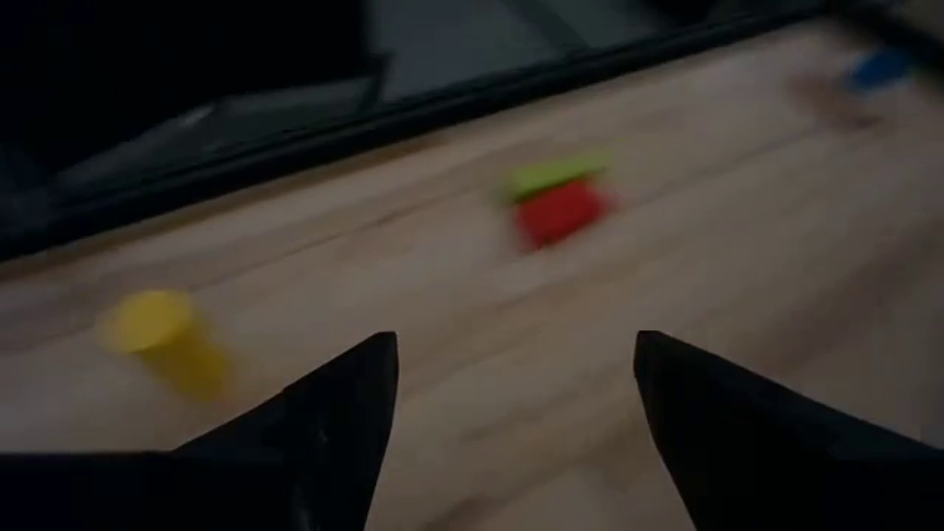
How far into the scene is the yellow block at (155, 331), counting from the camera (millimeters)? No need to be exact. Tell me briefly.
The z-distance from the camera to the yellow block at (155, 331) is 194 mm.
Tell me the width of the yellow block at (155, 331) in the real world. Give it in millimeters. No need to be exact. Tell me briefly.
The yellow block at (155, 331) is approximately 32 mm in width.
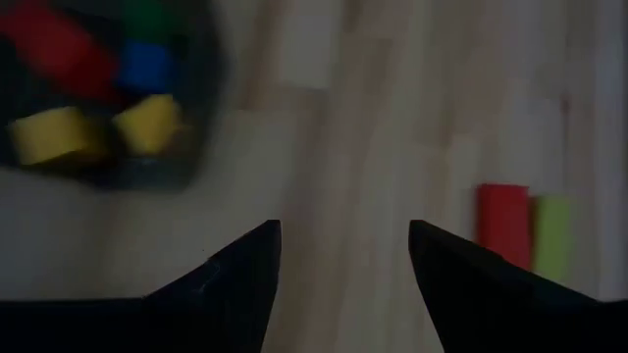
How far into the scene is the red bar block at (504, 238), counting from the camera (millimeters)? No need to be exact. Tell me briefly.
The z-distance from the camera to the red bar block at (504, 238) is 215 mm.
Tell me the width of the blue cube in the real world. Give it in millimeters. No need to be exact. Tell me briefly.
The blue cube is approximately 31 mm in width.
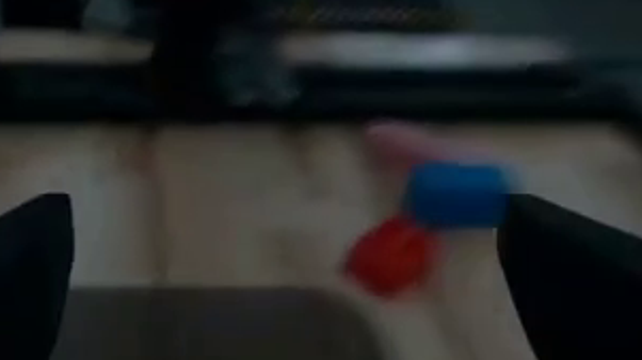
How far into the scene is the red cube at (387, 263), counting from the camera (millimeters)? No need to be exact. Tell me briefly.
The z-distance from the camera to the red cube at (387, 263) is 375 mm.
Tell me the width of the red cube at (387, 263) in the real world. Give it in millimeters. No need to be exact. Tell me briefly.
The red cube at (387, 263) is approximately 42 mm in width.
